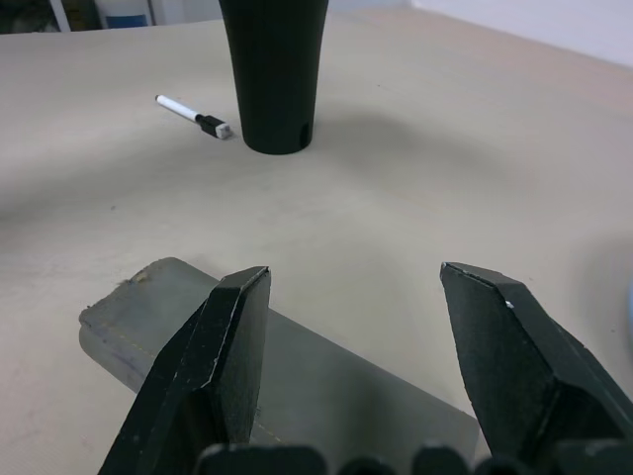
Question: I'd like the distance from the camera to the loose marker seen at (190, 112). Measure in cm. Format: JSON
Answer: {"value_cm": 33.5}

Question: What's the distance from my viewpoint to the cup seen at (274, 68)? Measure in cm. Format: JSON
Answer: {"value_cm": 24.7}

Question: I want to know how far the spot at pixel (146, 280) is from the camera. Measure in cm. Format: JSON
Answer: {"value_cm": 16.6}

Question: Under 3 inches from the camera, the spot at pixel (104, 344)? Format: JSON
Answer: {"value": false}

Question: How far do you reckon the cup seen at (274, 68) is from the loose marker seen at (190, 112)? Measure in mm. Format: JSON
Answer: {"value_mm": 119}

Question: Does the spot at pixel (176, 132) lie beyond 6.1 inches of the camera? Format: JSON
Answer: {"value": true}

